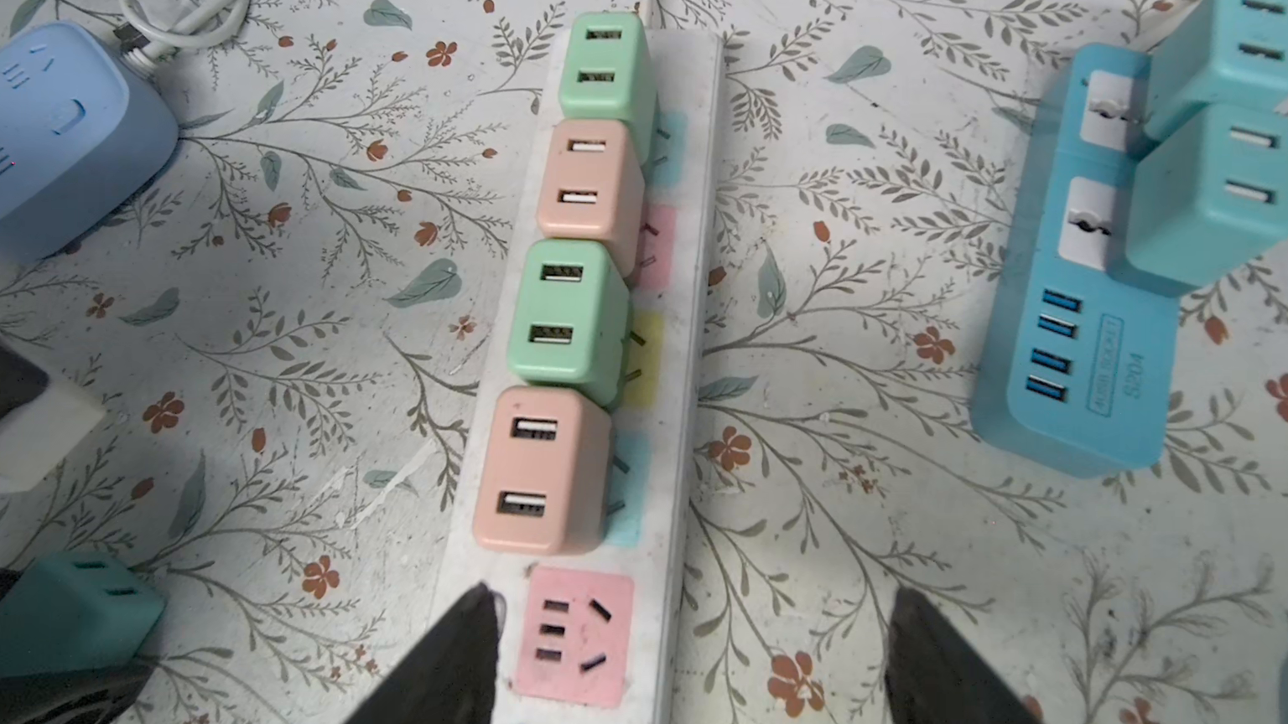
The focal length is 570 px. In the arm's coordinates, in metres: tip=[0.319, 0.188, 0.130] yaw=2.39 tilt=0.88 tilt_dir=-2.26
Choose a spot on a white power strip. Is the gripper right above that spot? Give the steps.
White power strip: pixel (641, 552)
Spot straight below the gripper: (712, 587)
Error right in the picture ≈ -0.022 m
Error up in the picture ≈ 0.011 m
Picture right, in the arm's axes = (cos(yaw), sin(yaw)) = (cos(2.39), sin(2.39)) = (-0.731, 0.683)
Picture up, in the arm's axes = (-sin(yaw), cos(yaw)) = (-0.683, -0.731)
Move = error right × picture right + error up × picture up = -0.022 × (-0.731, 0.683) + 0.011 × (-0.683, -0.731) = (0.009, -0.023) m
Goal = tip + move = (0.319, 0.188) + (0.009, -0.023) = (0.328, 0.165) m
Length of the move = √(0.009² + (-0.023)²) = 0.025 m
Lined up (within 0.02 m)? 0.025 ≥ 0.02, so no
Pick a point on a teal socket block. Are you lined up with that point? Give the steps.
Teal socket block: pixel (573, 304)
Spot straight below the gripper: (712, 587)
Error right in the picture ≈ -0.035 m
Error up in the picture ≈ 0.073 m
Picture right, in the arm's axes = (cos(yaw), sin(yaw)) = (cos(2.39), sin(2.39)) = (-0.731, 0.683)
Picture up, in the arm's axes = (-sin(yaw), cos(yaw)) = (-0.683, -0.731)
Move = error right × picture right + error up × picture up = -0.035 × (-0.731, 0.683) + 0.073 × (-0.683, -0.731) = (-0.024, -0.077) m
Goal = tip + move = (0.319, 0.188) + (-0.024, -0.077) = (0.295, 0.111) m
Length of the move = √((-0.024)² + (-0.077)²) = 0.081 m
Lined up (within 0.02 m)? 0.081 ≥ 0.02, so no
